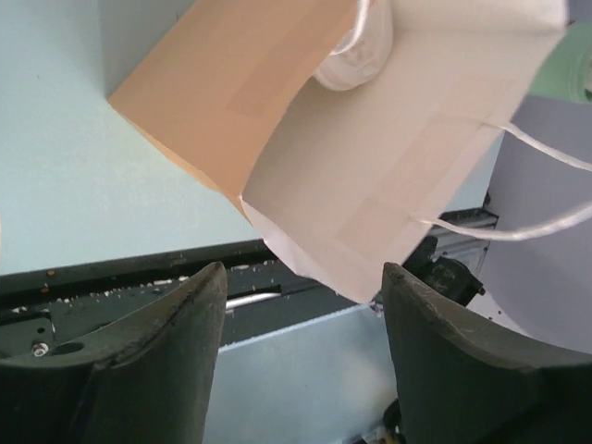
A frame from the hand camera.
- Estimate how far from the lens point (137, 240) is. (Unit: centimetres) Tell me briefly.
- The camera sees point (137, 240) at a depth of 42.6 centimetres.
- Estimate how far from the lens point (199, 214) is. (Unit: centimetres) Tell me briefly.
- The camera sees point (199, 214) at a depth of 45.5 centimetres.
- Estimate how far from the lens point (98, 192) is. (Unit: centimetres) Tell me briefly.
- The camera sees point (98, 192) at a depth of 38.6 centimetres.
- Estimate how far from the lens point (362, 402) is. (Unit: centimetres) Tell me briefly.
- The camera sees point (362, 402) at a depth of 82.4 centimetres.
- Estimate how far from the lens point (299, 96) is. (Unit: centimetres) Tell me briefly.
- The camera sees point (299, 96) at a depth of 39.2 centimetres.
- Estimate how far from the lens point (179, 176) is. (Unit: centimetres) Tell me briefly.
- The camera sees point (179, 176) at a depth of 42.5 centimetres.
